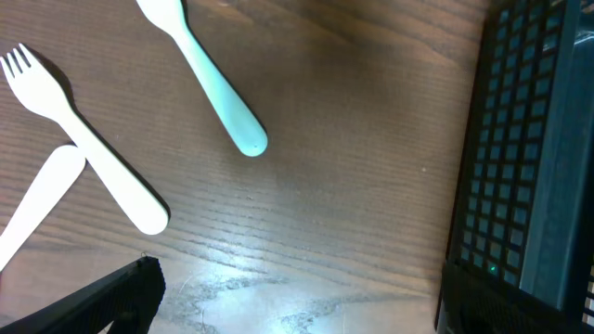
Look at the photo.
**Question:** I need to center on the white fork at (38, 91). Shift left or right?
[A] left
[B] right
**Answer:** [A]

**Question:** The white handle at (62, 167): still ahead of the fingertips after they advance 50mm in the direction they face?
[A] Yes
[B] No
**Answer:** [A]

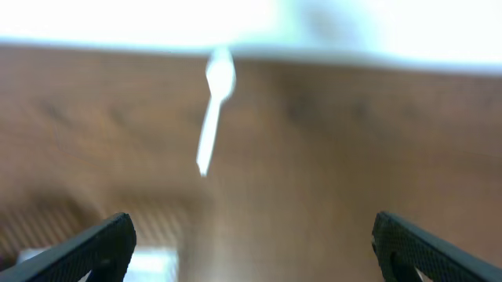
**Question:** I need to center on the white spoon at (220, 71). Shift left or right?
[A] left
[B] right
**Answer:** [A]

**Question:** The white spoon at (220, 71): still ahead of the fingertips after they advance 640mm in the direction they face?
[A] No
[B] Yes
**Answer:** [A]

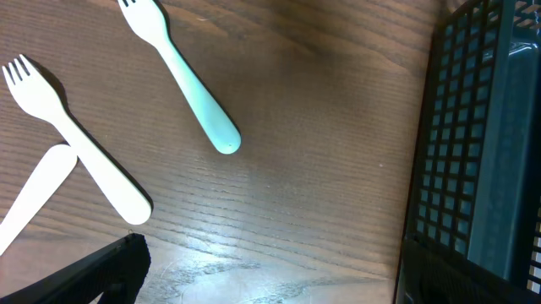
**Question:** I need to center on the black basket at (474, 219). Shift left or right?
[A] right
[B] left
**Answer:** [A]

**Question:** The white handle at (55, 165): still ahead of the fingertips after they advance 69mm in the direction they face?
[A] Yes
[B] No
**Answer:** [A]

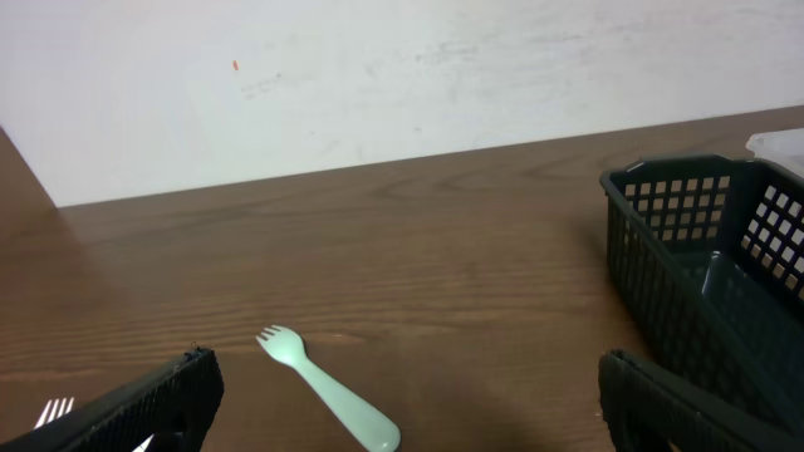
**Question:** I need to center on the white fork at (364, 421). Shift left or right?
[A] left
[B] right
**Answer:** [A]

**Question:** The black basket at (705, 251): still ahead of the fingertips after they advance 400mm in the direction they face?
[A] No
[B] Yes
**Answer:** [A]

